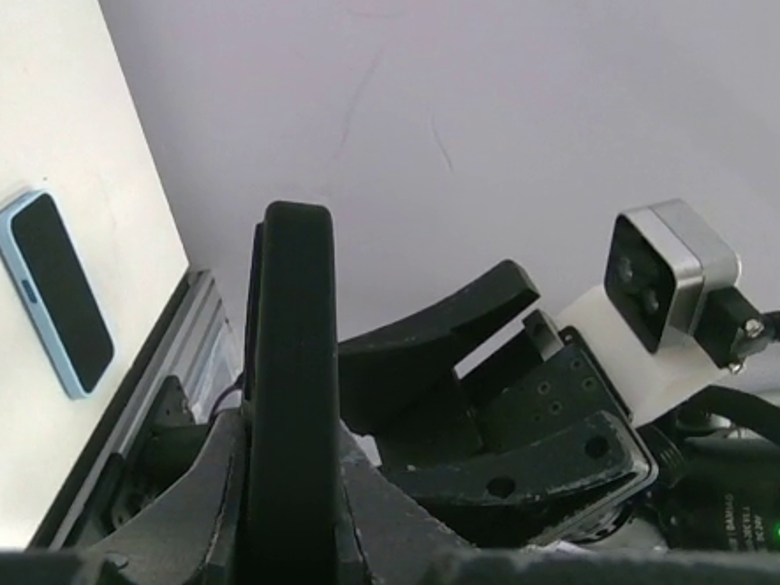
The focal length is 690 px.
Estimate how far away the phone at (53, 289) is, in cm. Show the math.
Physical size ~ 15.1 cm
Endpoints: (16, 199), (94, 388)
Apparent size = sqrt((94 - 16)**2 + (388 - 199)**2) = 204 px
Distance = focal length * physical size / apparent size = 690 * 15.1 / 204 = 51.1 cm
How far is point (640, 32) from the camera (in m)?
0.662
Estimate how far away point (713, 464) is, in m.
0.271
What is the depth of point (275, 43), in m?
0.716
